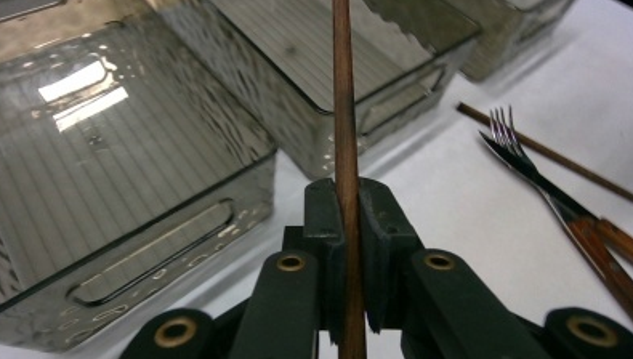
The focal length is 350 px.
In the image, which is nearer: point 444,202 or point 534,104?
point 444,202

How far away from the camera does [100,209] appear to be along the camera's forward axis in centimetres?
23.0

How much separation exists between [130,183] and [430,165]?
0.735 feet

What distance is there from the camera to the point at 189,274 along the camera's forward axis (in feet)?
0.706

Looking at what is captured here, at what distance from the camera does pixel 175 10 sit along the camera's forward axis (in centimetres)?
30.1

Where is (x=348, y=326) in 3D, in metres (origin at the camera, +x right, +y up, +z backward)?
(0.008, -0.035, -0.082)

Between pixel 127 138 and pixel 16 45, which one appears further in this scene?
pixel 16 45

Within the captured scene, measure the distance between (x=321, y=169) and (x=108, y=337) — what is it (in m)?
0.163

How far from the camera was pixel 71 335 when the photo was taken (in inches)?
6.87

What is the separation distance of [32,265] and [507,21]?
378 millimetres

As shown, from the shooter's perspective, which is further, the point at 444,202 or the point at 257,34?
the point at 257,34

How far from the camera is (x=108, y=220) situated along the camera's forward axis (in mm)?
227

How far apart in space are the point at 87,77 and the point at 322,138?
21.9 centimetres

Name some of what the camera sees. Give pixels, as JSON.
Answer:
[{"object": "stick", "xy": [345, 111]}]

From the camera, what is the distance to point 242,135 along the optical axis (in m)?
0.215

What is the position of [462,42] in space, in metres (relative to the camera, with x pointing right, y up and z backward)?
(0.101, 0.095, -0.240)

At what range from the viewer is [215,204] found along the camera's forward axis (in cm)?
17.4

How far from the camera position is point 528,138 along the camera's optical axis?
29.7 cm
